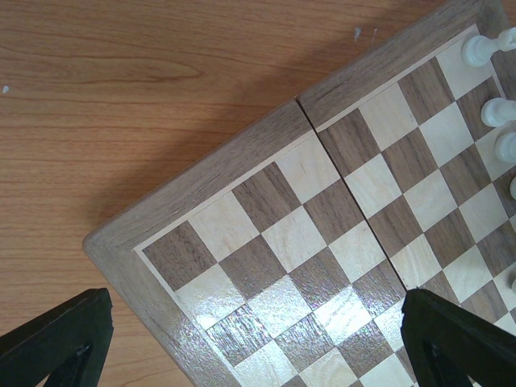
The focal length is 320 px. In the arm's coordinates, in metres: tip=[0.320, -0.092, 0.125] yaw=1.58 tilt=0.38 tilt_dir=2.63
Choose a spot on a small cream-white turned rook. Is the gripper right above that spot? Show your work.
Small cream-white turned rook: at (498, 110)
Going straight down, the gripper lands at: (228, 239)
Offset right in the picture ≈ 0.166 m
Offset up in the picture ≈ 0.074 m
Picture right, in the arm's axes = (cos(yaw), sin(yaw)) = (cos(1.58), sin(1.58)) = (-0.009, 1.000)
Picture up, in the arm's axes = (-sin(yaw), cos(yaw)) = (-1.000, -0.009)
Move = offset right × picture right + offset up × picture up = 0.166 × (-0.009, 1.000) + 0.074 × (-1.000, -0.009) = (-0.075, 0.165) m
Goal = tip + move = (0.320, -0.092) + (-0.075, 0.165) = (0.245, 0.073) m
Distance to move = √((-0.075)² + 0.165²) = 0.181 m
Lined up (within 0.02 m)? 0.181 ≥ 0.02, so no
